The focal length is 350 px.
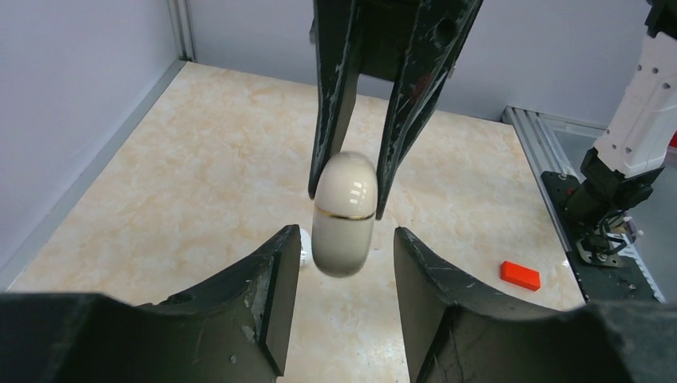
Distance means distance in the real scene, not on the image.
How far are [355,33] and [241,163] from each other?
436 millimetres

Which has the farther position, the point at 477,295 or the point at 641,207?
the point at 641,207

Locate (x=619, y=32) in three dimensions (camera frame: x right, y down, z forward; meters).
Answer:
(0.538, -0.311, 0.667)

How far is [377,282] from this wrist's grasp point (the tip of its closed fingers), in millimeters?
316

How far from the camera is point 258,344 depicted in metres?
0.08

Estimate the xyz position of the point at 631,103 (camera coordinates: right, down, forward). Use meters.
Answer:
(0.349, -0.107, 0.413)

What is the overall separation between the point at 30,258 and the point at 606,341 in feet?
1.74

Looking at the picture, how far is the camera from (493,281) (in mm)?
479

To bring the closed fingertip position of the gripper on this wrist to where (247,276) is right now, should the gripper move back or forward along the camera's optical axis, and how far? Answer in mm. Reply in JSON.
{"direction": "back", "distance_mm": 60}

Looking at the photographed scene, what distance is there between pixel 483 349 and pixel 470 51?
30.42 inches

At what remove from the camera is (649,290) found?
19.92 inches

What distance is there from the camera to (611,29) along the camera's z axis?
66.4 centimetres

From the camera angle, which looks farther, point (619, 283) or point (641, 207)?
point (641, 207)

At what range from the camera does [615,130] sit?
1.492 ft

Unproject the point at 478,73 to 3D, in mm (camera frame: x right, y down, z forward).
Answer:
(293, -257, 748)

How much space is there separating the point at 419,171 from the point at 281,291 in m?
0.52

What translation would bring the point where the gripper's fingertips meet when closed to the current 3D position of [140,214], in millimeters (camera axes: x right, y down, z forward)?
(-269, 11, 302)

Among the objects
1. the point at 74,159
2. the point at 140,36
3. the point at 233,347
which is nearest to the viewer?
the point at 233,347

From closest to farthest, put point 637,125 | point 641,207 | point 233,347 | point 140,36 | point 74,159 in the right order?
point 233,347, point 637,125, point 74,159, point 140,36, point 641,207

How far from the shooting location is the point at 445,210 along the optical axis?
55.2cm

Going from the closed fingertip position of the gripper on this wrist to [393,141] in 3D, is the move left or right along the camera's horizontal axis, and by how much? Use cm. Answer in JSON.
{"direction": "right", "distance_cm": 2.0}

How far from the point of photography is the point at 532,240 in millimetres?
542

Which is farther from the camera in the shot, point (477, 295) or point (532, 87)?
point (532, 87)

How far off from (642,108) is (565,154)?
33.6 centimetres

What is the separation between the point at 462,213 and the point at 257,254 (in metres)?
0.50

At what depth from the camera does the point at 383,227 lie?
50.7 centimetres

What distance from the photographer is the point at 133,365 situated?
4.1 cm
